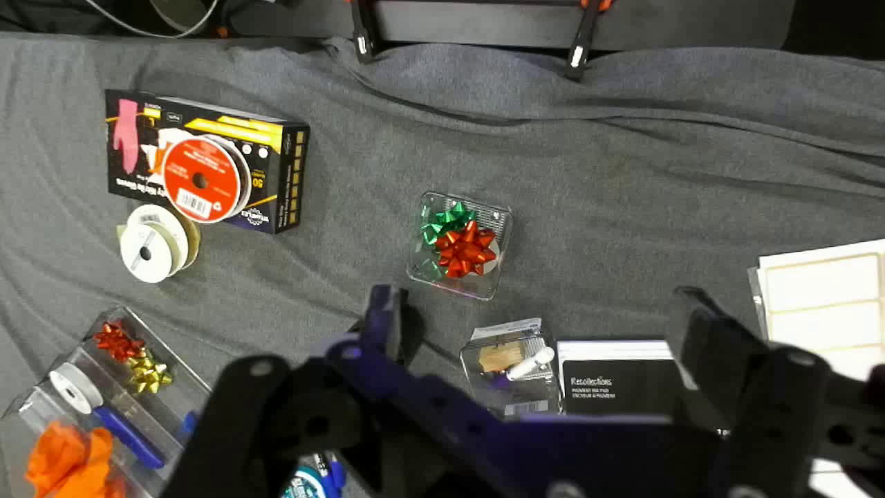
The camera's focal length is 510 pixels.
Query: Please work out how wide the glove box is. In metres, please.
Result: about 0.132 m
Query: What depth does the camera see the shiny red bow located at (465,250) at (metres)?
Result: about 0.563 m
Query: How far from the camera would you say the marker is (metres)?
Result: about 0.598 m
